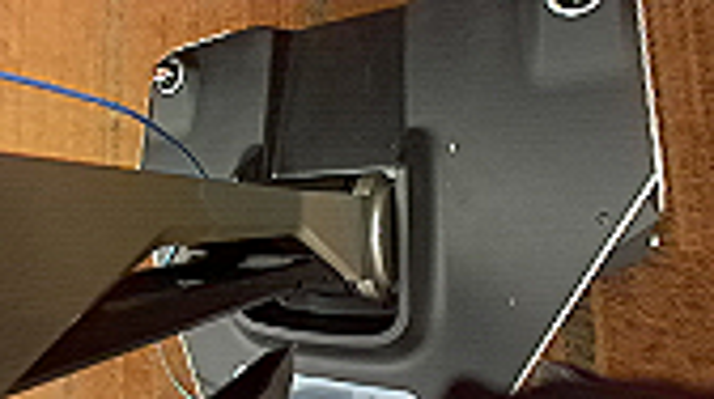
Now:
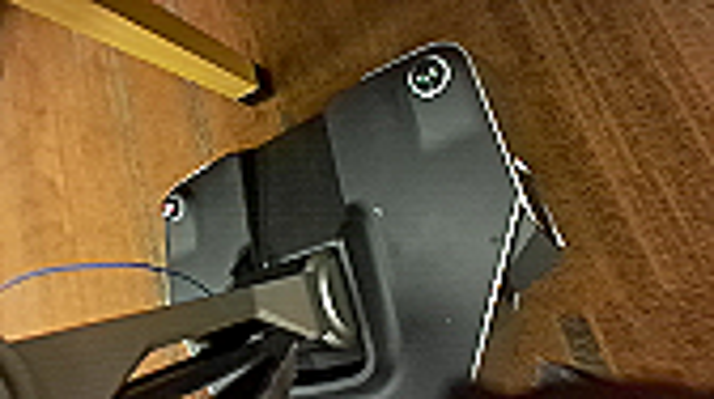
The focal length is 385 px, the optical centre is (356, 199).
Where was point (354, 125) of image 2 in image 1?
[447, 29]
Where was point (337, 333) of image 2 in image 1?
[376, 281]
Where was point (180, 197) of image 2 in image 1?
[181, 64]
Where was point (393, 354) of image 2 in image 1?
[428, 324]
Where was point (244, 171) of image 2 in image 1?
[274, 55]
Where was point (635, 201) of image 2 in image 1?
[703, 220]
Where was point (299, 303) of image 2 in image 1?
[347, 232]
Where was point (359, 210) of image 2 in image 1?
[426, 138]
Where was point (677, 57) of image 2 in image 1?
out of view
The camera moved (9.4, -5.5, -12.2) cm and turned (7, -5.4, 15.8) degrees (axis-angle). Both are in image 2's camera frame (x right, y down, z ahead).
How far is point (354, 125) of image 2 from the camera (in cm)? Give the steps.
Match in image 1: (447, 29)
Lens distortion: small
Without the rotation = (447, 29) rotated by (-7, 5.4, -15.8) degrees = (438, 57)
Shift in x = 438 - 354 = 84 px
Pixels from centre = 438 - 356 = 82 px
Depth = (focal length · move right - pixels from centre · move ahead) / shift = (385 · 9.4 - 82 · (-12.2)) / 84 = (3619 - (-1000.4)) / 84 = 4619.4 / 84 = 55.0 cm
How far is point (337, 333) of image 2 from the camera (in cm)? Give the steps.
Match in image 1: (376, 281)
Lens distortion: small
Without the rotation = (376, 281) rotated by (-7, 5.4, -15.8) degrees = (443, 318)
Shift in x = 443 - 337 = 106 px
Pixels from centre = 443 - 356 = 87 px
Depth = (focal length · move right - pixels from centre · move ahead) / shift = (385 · 9.4 - 87 · (-12.2)) / 106 = (3619 - (-1061.4)) / 106 = 4680.4 / 106 = 44.2 cm
